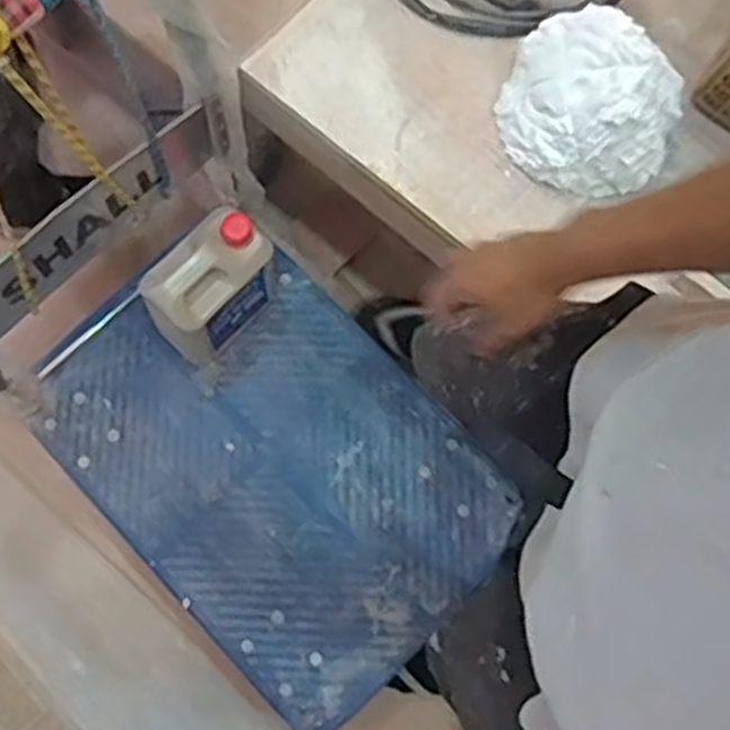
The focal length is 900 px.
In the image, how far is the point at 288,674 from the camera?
1256 mm

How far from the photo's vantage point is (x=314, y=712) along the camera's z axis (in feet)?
4.092

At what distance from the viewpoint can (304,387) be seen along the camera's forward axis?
4.463 feet

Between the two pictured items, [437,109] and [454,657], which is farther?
[437,109]

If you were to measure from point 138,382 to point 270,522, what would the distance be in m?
0.290

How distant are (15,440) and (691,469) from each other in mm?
1291

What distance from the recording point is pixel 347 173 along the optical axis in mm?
1139

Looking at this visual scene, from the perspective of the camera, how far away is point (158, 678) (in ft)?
4.649

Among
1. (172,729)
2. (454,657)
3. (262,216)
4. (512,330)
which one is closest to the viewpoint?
(512,330)

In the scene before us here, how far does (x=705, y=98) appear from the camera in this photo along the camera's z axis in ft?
3.696

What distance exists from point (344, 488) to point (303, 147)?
0.500 meters

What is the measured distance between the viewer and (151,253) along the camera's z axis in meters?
1.526

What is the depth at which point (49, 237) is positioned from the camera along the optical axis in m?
1.003

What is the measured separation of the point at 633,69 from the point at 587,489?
0.655 m

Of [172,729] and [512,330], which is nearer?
[512,330]

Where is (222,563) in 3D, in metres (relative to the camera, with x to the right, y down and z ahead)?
(-0.211, 0.285, 1.288)

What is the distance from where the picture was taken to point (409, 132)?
1.108 meters

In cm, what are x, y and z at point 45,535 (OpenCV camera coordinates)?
(-52.8, 27.8, 143.1)

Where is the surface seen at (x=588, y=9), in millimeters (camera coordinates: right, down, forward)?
(248, -404, 1038)

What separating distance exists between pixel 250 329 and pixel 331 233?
0.301 metres

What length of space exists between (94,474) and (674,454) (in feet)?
3.433

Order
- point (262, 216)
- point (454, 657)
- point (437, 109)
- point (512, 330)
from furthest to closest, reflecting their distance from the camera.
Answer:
point (262, 216) → point (437, 109) → point (454, 657) → point (512, 330)
